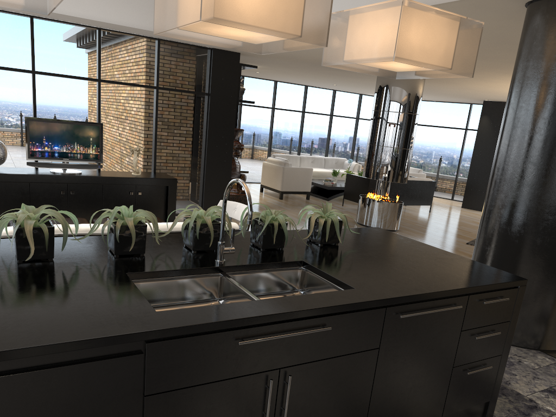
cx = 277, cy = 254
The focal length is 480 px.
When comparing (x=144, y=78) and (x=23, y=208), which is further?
(x=144, y=78)

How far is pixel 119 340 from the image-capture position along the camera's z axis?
1462 mm

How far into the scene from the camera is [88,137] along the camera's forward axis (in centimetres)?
672

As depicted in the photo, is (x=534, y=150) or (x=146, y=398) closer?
(x=146, y=398)

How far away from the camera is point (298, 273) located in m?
2.46

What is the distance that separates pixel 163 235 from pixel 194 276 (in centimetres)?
35

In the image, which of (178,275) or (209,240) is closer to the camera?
(178,275)

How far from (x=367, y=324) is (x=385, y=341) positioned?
153 mm

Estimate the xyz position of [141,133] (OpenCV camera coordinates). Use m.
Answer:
(-2.14, -1.90, 7.54)

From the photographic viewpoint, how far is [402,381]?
2.24m

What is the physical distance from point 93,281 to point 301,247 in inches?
47.5

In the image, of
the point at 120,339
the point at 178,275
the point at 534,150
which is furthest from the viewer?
the point at 534,150

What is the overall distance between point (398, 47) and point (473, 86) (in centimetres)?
811

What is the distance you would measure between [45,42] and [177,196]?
2.89 meters

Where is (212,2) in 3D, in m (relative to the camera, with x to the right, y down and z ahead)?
(-0.23, -0.86, 1.64)

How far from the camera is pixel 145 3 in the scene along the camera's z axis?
21.2ft

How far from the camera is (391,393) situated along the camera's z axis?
222 centimetres

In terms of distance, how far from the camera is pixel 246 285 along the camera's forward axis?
91.2 inches

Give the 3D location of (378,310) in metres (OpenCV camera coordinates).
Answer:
(0.42, 0.24, 2.02)

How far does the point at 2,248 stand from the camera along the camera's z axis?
2140mm

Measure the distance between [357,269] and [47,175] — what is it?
5322 millimetres

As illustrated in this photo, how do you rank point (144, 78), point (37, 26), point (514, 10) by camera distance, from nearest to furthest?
point (514, 10) → point (37, 26) → point (144, 78)

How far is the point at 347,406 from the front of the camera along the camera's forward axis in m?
2.09
